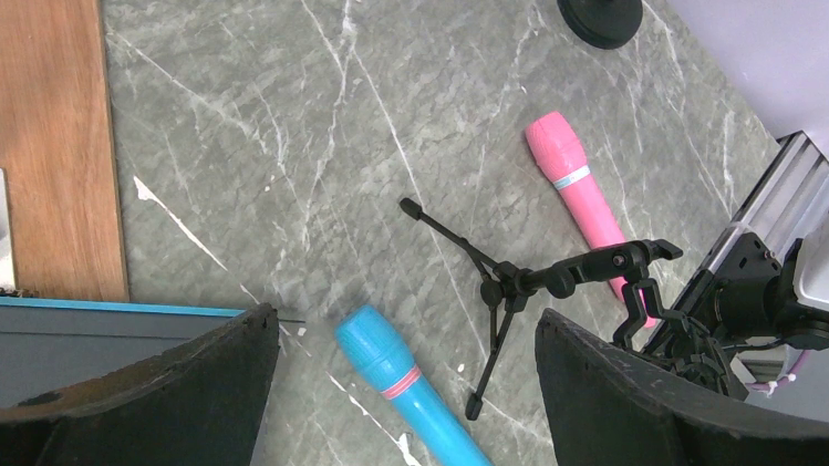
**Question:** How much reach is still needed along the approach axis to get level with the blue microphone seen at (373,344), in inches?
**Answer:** 3.8 inches.

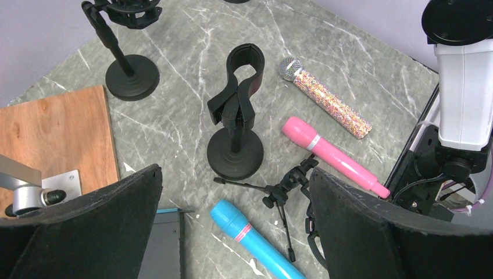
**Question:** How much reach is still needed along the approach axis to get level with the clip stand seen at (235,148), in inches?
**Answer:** 7.8 inches.

